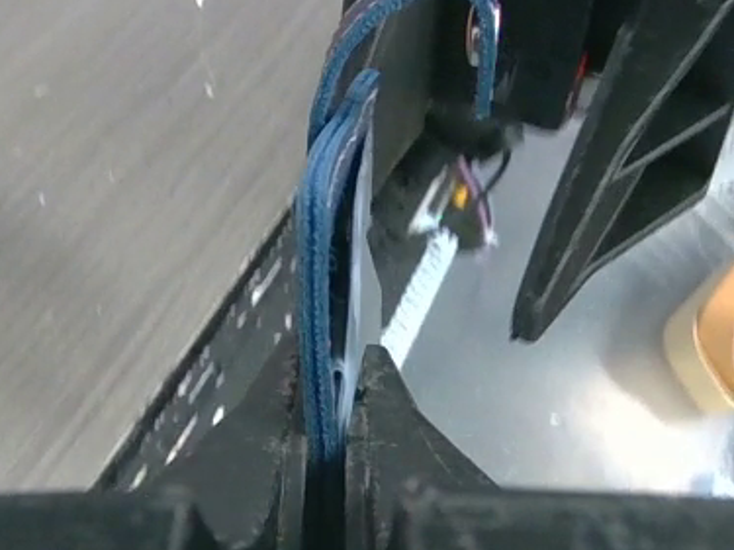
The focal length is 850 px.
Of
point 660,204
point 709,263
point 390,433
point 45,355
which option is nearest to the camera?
point 390,433

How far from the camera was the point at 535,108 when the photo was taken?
23.0 cm

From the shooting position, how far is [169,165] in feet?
1.873

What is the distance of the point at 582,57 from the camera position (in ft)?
0.708

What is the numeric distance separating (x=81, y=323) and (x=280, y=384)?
41.5 centimetres

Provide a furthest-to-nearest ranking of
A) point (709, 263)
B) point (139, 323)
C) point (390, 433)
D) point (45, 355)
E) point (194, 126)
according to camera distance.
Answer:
point (709, 263), point (194, 126), point (139, 323), point (45, 355), point (390, 433)

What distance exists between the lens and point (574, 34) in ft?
0.697

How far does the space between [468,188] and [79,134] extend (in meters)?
0.336

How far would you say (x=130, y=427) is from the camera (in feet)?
1.627

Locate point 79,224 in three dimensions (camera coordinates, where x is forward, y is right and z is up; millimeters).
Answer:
(519, -179, 32)

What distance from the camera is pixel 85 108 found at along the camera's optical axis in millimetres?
548

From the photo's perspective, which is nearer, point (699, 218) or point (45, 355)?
point (45, 355)

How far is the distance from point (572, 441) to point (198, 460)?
653 millimetres

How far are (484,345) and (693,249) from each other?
35.6 centimetres

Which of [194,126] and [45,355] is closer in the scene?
[45,355]

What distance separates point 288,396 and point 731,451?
0.817 metres

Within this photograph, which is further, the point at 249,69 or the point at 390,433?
the point at 249,69

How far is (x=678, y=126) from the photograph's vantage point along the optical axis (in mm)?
196

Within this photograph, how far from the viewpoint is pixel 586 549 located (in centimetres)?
3.4

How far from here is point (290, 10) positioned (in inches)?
27.14

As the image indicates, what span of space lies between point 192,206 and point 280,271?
76 mm

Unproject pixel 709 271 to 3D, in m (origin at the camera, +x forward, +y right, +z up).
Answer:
(0.918, 0.367, 0.005)

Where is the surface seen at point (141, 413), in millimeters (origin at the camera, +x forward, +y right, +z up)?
(502, -135, -83)
